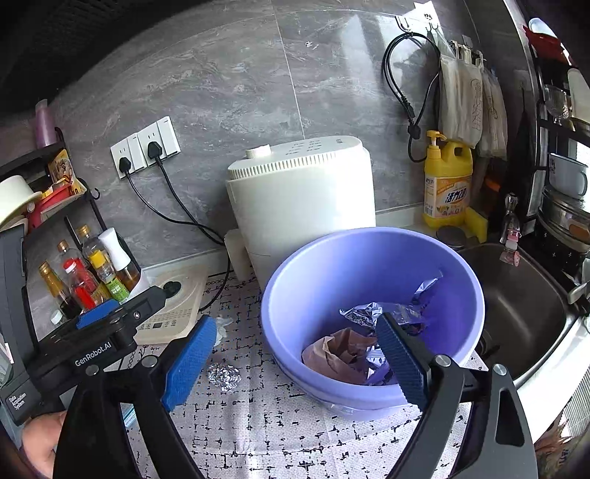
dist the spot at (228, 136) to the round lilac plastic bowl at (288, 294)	35.5 centimeters
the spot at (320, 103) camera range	38.6 centimeters
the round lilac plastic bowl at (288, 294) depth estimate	22.6 centimeters
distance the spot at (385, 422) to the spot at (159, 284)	55.9 centimeters
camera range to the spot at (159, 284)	50.2 centimeters
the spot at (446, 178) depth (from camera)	41.0 centimeters
